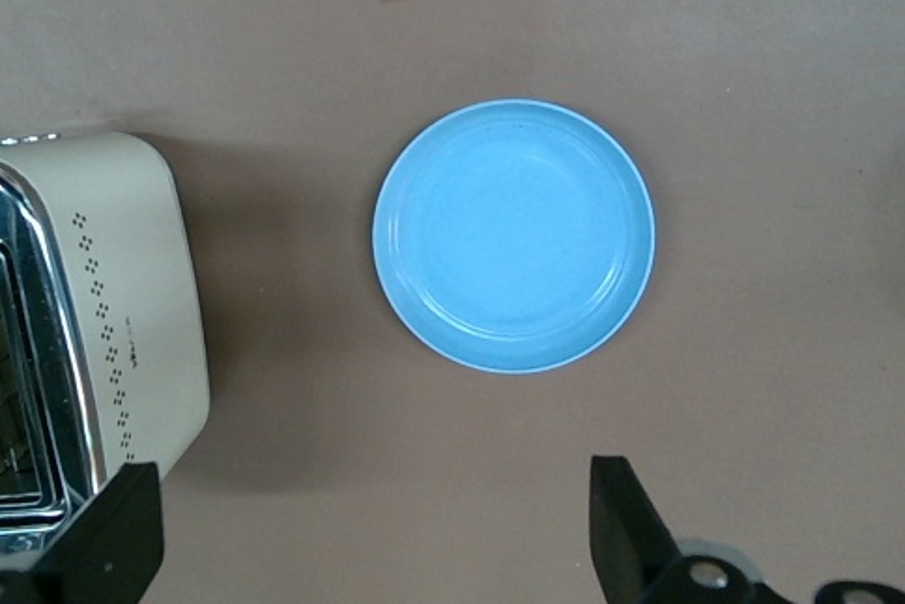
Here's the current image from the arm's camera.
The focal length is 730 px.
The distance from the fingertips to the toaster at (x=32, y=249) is 0.284 meters.
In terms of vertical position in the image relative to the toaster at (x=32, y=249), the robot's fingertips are further down.
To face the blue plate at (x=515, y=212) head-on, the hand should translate 0.074 meters right and 0.022 meters up.
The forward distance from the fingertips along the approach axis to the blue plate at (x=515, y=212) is 0.365 meters.
